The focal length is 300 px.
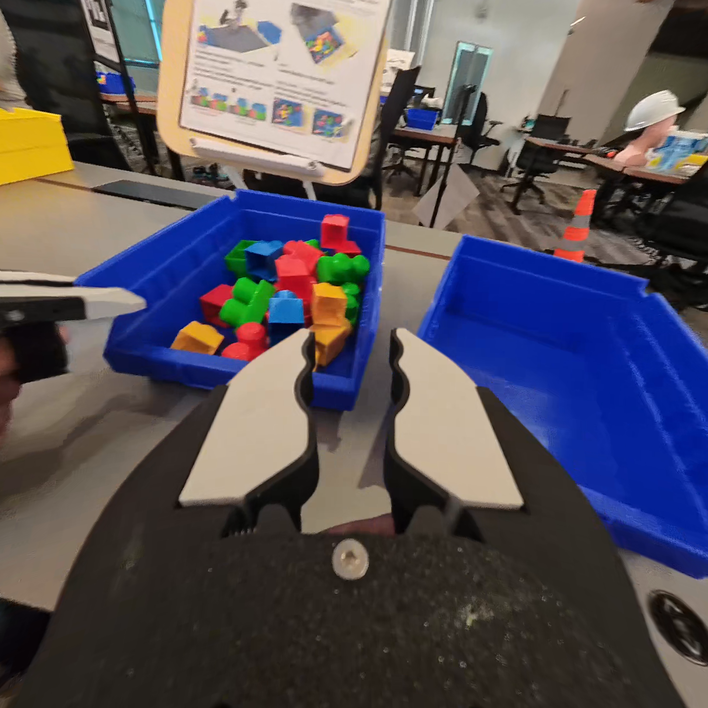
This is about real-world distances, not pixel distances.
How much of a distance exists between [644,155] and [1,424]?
3.18m

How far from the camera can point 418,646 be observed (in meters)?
0.04

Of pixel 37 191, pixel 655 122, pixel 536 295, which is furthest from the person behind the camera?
pixel 655 122

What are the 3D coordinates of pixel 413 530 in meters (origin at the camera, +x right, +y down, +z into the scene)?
(0.011, 0.034, 0.057)

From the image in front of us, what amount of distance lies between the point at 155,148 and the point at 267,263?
3232 millimetres

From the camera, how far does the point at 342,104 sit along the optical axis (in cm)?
45.0

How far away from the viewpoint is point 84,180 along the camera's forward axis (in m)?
0.66

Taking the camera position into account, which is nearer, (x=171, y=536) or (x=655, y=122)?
(x=171, y=536)

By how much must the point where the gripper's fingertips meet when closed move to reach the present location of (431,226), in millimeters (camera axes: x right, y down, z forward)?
(515, -842, 1836)

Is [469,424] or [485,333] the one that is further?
[485,333]

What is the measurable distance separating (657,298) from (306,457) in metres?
0.41

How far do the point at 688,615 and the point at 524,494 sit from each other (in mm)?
258

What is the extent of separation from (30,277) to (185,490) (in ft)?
0.80

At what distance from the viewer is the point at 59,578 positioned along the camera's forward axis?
0.550 feet

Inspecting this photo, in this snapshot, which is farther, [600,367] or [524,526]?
[600,367]

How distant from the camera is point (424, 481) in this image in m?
0.07

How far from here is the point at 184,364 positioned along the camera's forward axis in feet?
0.75

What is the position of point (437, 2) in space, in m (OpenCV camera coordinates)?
(1.281, -5.421, 4.575)

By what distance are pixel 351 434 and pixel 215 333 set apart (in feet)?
0.52

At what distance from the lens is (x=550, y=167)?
12.877 feet

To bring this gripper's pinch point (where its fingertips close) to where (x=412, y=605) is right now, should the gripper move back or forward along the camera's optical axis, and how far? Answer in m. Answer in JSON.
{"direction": "back", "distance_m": 0.099}

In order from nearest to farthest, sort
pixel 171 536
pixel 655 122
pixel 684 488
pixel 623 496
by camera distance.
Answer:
pixel 171 536
pixel 684 488
pixel 623 496
pixel 655 122

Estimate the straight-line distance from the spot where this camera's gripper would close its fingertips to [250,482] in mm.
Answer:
90

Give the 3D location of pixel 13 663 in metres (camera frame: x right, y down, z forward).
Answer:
(-0.214, 0.195, 0.186)

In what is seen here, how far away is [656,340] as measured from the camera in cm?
28.7

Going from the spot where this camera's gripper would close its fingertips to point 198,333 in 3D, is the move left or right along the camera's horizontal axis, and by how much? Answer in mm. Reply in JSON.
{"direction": "left", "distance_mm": 138}

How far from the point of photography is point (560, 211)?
4187 mm
